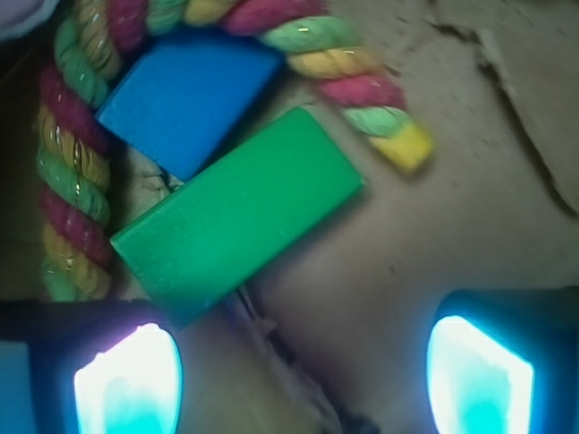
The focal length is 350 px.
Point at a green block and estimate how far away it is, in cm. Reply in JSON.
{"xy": [214, 232], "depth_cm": 9.5}
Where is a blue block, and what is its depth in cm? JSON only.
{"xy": [186, 93], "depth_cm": 9.8}
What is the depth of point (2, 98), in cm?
10.9
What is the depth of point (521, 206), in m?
0.122
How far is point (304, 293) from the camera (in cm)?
12.3
